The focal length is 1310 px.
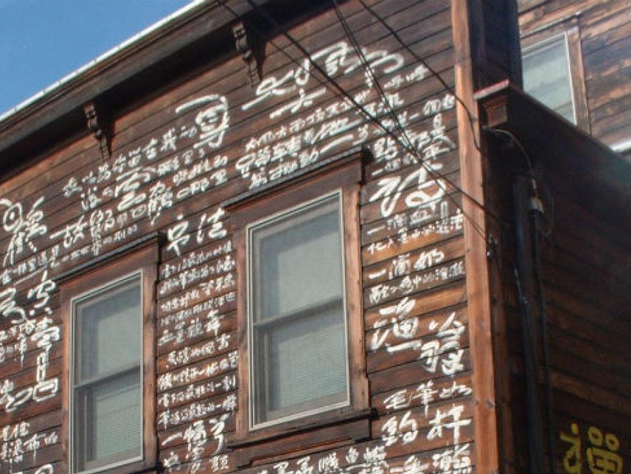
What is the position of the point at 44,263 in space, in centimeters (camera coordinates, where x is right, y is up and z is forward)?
(-272, -26, 1317)

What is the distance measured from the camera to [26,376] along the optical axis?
1302cm

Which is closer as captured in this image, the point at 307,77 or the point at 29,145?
the point at 307,77

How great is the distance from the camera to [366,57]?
10.5 m

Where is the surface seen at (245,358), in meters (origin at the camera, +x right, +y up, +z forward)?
(-0.57, -0.99, 10.68)

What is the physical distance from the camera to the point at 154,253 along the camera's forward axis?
39.0 feet

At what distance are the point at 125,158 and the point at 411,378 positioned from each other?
4426 millimetres

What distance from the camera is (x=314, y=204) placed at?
1055 cm

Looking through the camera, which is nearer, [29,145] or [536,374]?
[536,374]

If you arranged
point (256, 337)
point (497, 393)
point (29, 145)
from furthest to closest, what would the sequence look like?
point (29, 145) → point (256, 337) → point (497, 393)

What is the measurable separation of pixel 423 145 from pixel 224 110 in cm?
251

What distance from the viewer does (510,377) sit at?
907 centimetres

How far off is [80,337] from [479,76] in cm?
491

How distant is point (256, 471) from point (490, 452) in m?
2.30

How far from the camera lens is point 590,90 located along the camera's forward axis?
14.7 metres

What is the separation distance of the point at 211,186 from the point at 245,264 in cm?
99

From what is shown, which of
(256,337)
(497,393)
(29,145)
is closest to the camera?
(497,393)

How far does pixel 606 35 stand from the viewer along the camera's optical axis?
48.7 ft

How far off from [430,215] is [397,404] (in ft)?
4.62

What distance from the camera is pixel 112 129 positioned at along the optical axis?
12.9m

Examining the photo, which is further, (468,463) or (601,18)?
(601,18)

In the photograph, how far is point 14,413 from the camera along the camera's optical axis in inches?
513

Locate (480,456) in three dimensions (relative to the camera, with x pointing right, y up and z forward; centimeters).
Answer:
(110, -147, 878)
